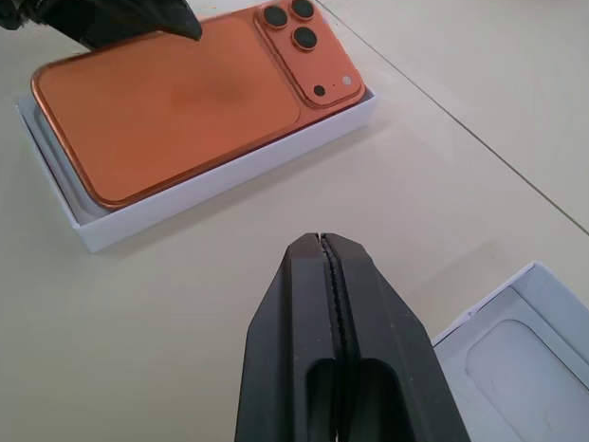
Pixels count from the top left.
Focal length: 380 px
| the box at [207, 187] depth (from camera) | 19.0 centimeters |
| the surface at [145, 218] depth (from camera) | 17.8 centimeters |
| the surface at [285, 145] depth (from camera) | 20.5 centimeters |
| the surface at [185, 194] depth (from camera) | 18.3 centimeters |
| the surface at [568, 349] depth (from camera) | 18.0 centimeters |
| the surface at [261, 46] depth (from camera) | 20.9 centimeters |
